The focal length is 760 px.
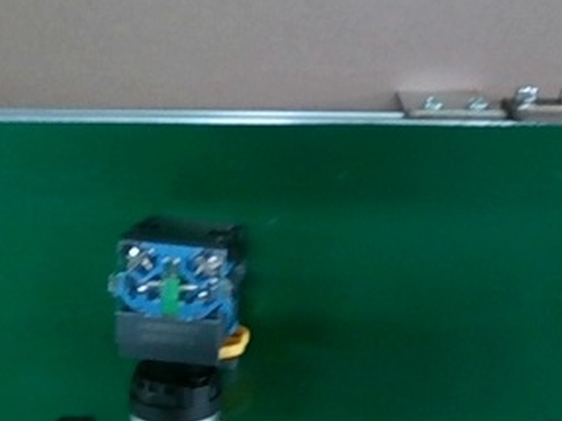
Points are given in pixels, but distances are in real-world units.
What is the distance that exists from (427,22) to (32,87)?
166mm

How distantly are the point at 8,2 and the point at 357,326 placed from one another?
7.64 inches

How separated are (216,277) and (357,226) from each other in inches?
2.07

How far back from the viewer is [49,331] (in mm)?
272

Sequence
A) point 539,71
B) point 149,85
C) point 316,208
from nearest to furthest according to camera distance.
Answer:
point 316,208 → point 539,71 → point 149,85

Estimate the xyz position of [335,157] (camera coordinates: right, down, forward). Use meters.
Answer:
(0.018, -0.017, 0.243)

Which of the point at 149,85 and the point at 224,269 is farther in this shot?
the point at 149,85

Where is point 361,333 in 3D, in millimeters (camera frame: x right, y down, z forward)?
(27, 41, 257)

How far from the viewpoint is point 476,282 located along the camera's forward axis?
0.25 m

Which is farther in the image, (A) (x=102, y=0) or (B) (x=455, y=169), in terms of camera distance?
(A) (x=102, y=0)

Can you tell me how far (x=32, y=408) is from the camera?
0.918ft

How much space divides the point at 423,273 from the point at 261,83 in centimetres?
11.1

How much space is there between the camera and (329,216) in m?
0.25

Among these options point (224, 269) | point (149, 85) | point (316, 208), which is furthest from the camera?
point (149, 85)

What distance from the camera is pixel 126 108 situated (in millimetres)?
322

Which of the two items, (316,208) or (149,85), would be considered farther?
(149,85)

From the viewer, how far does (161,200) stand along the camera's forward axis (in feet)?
0.84

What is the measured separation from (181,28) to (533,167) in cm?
15.5

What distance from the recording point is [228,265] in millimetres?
227

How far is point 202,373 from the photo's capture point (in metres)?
0.23

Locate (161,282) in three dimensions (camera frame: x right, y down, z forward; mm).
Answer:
(-33, 20, 223)

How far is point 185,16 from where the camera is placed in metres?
0.31
